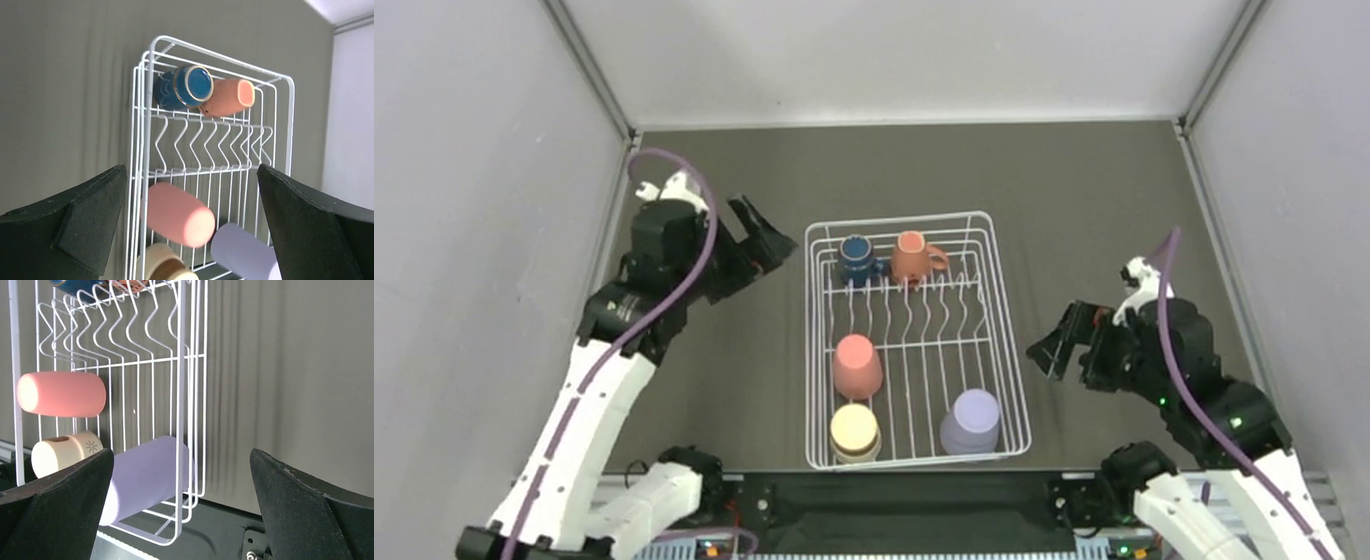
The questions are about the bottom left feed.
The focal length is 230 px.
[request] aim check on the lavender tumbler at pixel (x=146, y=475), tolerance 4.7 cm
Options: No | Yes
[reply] No
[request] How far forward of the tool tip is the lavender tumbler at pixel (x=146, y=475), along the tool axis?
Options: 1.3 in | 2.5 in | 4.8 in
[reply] 1.3 in
